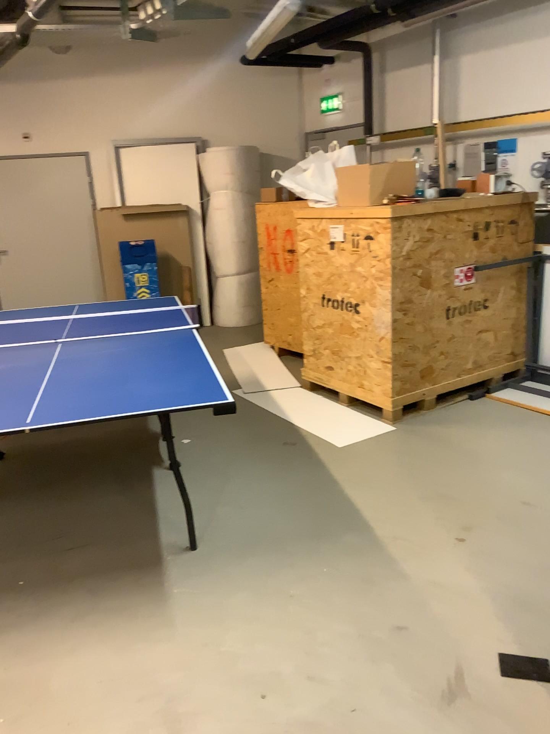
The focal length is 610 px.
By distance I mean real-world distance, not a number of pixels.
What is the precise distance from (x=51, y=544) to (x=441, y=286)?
2.81 metres

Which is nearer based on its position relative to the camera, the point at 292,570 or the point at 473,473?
the point at 292,570

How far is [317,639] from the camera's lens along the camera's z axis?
2119 mm

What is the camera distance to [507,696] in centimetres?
184

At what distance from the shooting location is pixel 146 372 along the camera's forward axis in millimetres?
2766

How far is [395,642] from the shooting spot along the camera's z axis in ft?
6.84

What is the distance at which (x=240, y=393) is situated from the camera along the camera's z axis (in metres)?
4.71

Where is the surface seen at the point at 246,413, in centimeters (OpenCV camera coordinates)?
(-19, 38, 431)

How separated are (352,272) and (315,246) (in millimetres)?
474

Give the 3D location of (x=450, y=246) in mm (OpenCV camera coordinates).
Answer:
(1162, -741, 4016)

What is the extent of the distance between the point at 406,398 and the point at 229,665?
240cm

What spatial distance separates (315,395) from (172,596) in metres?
2.38

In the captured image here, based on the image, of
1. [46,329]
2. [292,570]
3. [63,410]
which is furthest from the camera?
[46,329]

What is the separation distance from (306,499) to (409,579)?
0.80 meters

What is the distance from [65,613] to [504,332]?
3.52 m

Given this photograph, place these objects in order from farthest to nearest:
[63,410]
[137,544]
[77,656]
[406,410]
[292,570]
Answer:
1. [406,410]
2. [137,544]
3. [292,570]
4. [63,410]
5. [77,656]

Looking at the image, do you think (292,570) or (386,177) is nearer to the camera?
(292,570)

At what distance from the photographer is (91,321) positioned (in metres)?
3.71

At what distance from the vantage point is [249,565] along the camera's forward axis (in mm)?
2570

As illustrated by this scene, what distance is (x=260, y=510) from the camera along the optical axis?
3004mm

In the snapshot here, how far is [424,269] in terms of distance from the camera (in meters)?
3.93

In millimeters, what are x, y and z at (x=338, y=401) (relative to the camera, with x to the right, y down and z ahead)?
(467, 309, 4422)

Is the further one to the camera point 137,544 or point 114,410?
point 137,544
